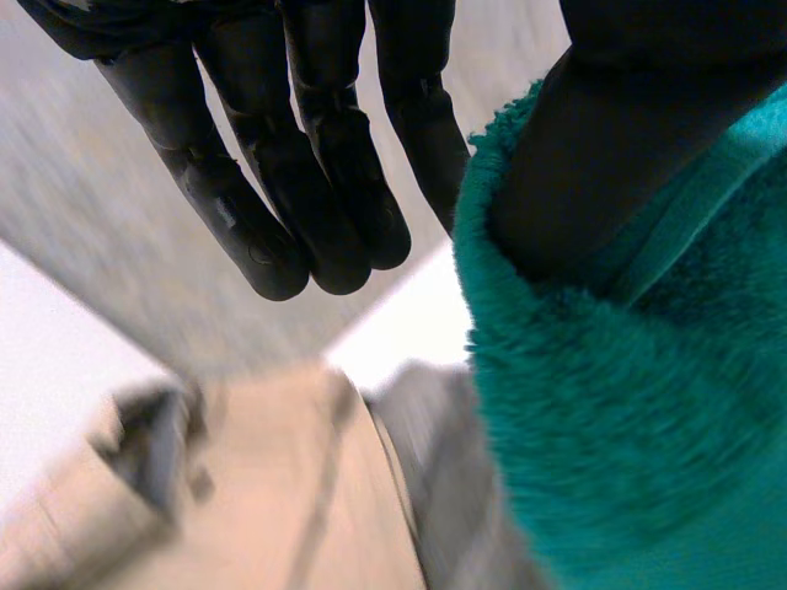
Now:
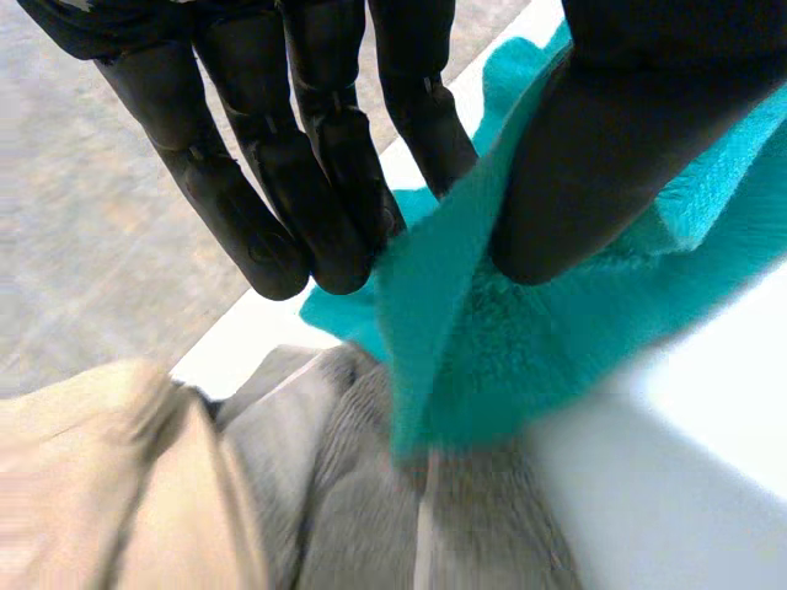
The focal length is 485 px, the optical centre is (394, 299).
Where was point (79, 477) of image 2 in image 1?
[304, 425]
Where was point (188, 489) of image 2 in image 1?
[362, 440]
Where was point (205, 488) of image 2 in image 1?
[371, 440]
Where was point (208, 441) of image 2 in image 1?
[368, 414]
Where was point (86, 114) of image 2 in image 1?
hidden
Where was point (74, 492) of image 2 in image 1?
[302, 432]
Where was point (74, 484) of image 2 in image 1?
[302, 428]
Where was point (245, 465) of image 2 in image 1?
[391, 431]
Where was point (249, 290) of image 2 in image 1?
[379, 303]
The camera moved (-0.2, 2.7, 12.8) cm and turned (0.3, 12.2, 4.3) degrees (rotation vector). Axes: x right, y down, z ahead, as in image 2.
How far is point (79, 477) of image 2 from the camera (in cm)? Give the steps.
Match in image 1: (304, 425)
Lens distortion: small
Corrected for the turn = (304, 425) rotated by (-0.3, -12.2, -4.3) degrees = (202, 447)
Shift in x = 202 - 79 = 123 px
Pixels from centre = 202 - 394 = -192 px
Depth = (focal length · move right - pixels from centre · move ahead) / shift = (485 · (-0.2) - (-192) · 12.8) / 123 = (-97 - (-2457.6)) / 123 = 2360.6 / 123 = 19.2 cm
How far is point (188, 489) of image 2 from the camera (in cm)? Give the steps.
Match in image 1: (362, 440)
Lens distortion: small
Corrected for the turn = (362, 440) rotated by (-0.3, -12.2, -4.3) degrees = (267, 454)
Shift in x = 267 - 188 = 79 px
Pixels from centre = 267 - 394 = -127 px
Depth = (focal length · move right - pixels from centre · move ahead) / shift = (485 · (-0.2) - (-127) · 12.8) / 79 = (-97 - (-1625.6)) / 79 = 1528.6 / 79 = 19.3 cm
